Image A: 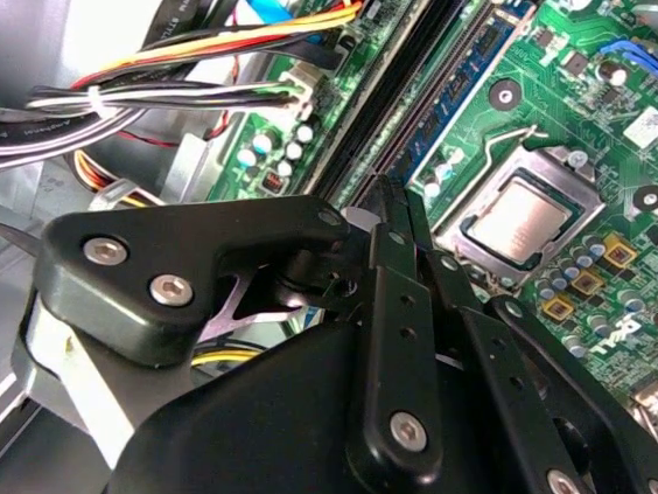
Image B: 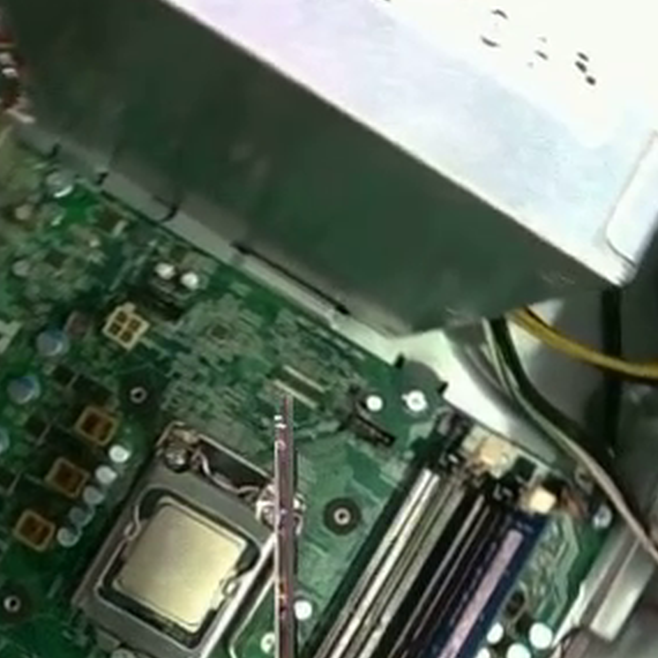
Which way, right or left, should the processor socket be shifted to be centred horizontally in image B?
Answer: Right.
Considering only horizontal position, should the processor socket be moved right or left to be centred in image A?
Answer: Left.
